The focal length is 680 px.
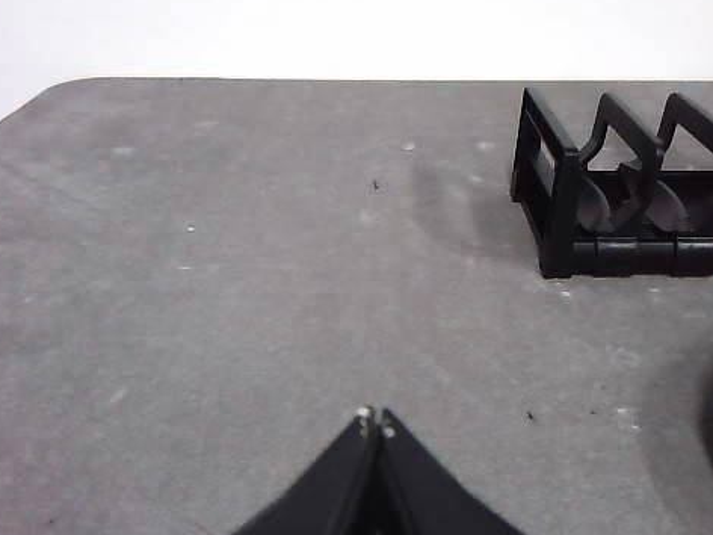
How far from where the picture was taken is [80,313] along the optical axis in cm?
37.0

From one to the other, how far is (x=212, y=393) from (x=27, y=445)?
7.7 centimetres

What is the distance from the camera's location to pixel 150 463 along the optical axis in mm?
278

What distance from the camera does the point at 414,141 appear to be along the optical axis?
593mm

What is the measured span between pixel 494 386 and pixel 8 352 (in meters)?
0.237

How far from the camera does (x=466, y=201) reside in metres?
0.488

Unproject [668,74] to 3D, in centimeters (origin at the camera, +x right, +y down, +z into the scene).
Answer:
(34.0, -21.0, 75.1)

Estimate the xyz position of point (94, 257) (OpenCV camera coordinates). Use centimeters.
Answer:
(-15.8, -0.6, 42.0)

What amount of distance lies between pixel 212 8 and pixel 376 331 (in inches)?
19.90

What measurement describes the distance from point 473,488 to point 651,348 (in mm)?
136

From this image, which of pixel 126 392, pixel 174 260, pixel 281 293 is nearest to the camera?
pixel 126 392

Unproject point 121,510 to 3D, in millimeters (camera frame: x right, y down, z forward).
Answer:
(-88, 91, 258)

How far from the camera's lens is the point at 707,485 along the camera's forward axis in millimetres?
265

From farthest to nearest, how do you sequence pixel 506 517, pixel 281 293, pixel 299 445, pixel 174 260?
pixel 174 260 → pixel 281 293 → pixel 299 445 → pixel 506 517

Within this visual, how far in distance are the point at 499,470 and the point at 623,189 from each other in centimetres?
26.3

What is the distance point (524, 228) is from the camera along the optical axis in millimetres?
453

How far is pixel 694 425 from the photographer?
0.294 meters

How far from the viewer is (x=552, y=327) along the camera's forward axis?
1.173 feet

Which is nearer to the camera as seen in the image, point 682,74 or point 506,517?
point 506,517

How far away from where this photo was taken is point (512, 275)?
40.2 centimetres

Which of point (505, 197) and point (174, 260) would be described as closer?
point (174, 260)

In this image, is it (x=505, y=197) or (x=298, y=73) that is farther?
(x=298, y=73)

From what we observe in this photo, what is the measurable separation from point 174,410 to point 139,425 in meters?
0.016
